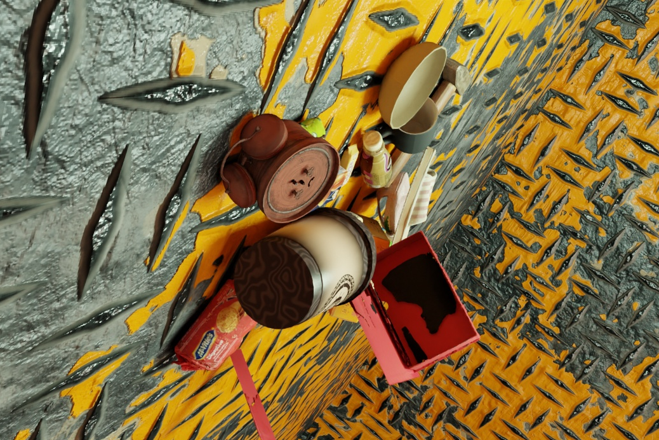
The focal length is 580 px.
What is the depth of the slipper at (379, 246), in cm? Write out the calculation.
Edge pixels: (373, 218), (340, 314)
Actual size parallel to the image plane ≈ 25.2 cm
Size in the image = √((373 − 340)² + (314 − 218)²) = 102 px
Depth = focal length × actual size ÷ size in the image = 580 × 25.2 ÷ 102 = 143.3 cm
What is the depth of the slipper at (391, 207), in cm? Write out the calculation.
Edge pixels: (406, 172), (386, 232)
Actual size parallel to the image plane ≈ 14.2 cm
Size in the image = √((406 − 386)² + (232 − 172)²) = 63 px
Depth = focal length × actual size ÷ size in the image = 580 × 14.2 ÷ 63 = 130.7 cm
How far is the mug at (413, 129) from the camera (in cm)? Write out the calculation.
Edge pixels: (386, 138), (435, 104)
Actual size parallel to the image plane ≈ 11.1 cm
Size in the image = √((435 − 386)² + (138 − 104)²) = 60 px
Depth = focal length × actual size ÷ size in the image = 580 × 11.1 ÷ 60 = 107.3 cm
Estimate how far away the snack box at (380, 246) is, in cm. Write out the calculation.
Edge pixels: (377, 221), (345, 320)
Actual size parallel to the image plane ≈ 22.6 cm
Size in the image = √((377 − 345)² + (320 − 221)²) = 104 px
Depth = focal length × actual size ÷ size in the image = 580 × 22.6 ÷ 104 = 126.0 cm
